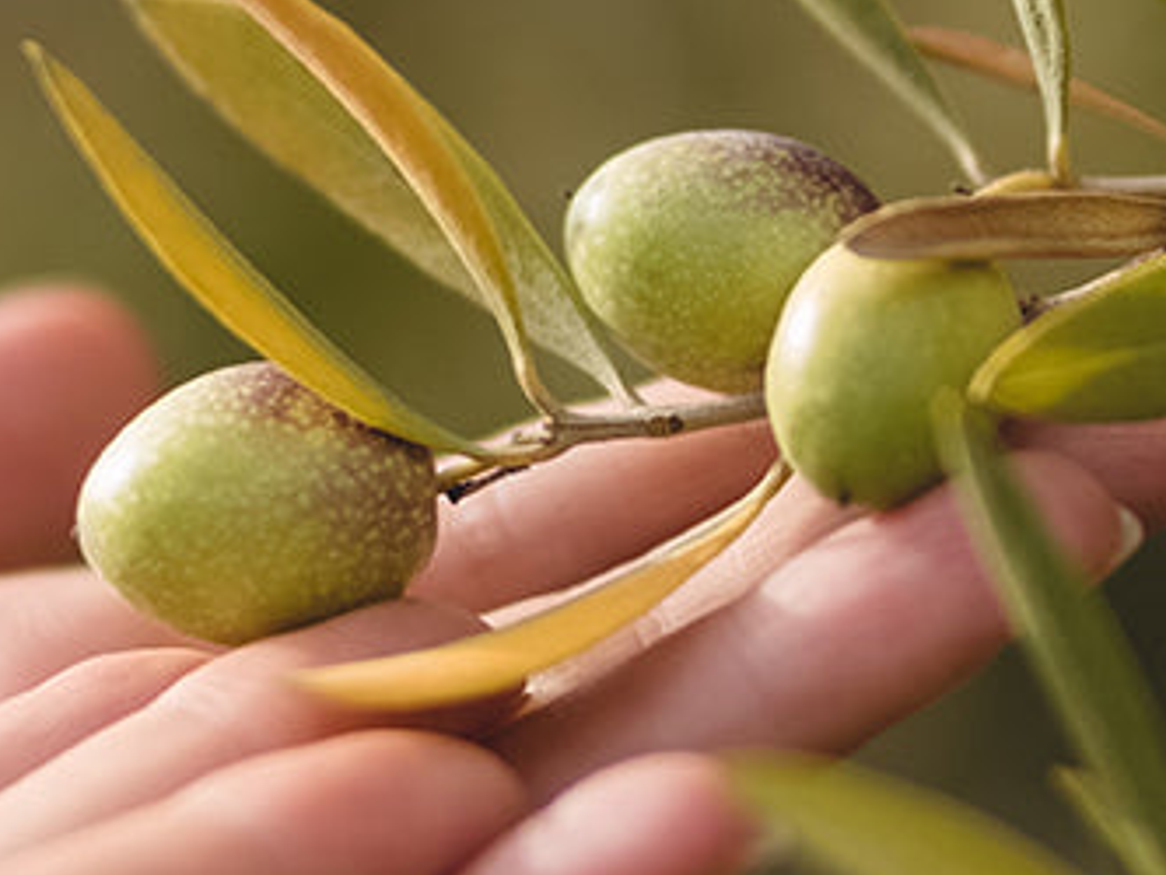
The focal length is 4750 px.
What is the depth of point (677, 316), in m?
0.342
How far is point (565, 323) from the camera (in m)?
0.355
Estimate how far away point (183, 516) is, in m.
0.351
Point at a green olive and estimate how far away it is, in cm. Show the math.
Location: (253, 505)
Edges: (75, 505), (435, 509)
Size in pixels = sqrt((435 - 75)**2 + (509 - 505)**2) = 360 px
Real size ~ 2.7 cm
Depth = focal length * real size / size in pixels = 4750 * 2.7 / 360 = 35.6 cm
